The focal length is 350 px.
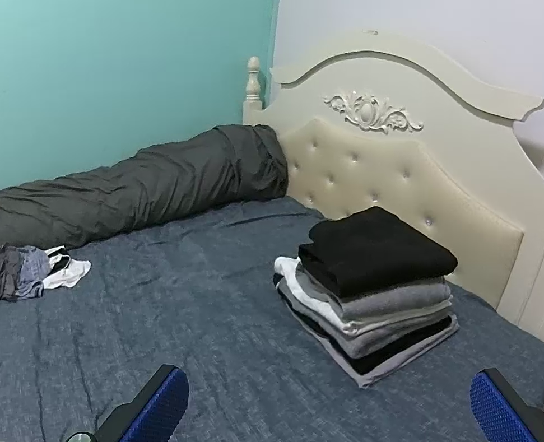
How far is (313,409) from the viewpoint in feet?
1.691

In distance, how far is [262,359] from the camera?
63.8cm

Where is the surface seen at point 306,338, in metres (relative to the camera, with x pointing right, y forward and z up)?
(0.068, 0.683, -0.240)

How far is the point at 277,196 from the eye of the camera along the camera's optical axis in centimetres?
133.2

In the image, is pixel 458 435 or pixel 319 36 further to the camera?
pixel 319 36

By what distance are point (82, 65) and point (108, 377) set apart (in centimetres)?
112.5

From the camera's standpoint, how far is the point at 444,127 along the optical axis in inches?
29.81

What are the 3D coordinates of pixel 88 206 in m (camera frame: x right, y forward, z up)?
(-0.619, 1.054, 0.065)

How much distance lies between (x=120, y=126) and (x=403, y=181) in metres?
1.079

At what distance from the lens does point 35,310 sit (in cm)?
74.1

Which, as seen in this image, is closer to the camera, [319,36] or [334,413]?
[334,413]

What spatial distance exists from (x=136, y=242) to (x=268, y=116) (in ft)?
2.374

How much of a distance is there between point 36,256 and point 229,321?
26.60 inches

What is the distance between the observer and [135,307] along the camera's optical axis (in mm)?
786

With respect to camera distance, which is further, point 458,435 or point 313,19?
point 313,19

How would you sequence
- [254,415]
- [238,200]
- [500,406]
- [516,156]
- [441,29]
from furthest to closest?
1. [238,200]
2. [441,29]
3. [516,156]
4. [254,415]
5. [500,406]

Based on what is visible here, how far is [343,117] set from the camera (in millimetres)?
1048

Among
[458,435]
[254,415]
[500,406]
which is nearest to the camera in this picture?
[500,406]

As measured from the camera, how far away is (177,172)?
3.981ft

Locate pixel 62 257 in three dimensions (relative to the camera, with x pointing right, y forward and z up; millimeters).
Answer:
(-662, 946, -88)

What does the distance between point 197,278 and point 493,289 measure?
2.483 ft

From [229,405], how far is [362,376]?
24.2 centimetres

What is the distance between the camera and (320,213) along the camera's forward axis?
1.213 metres
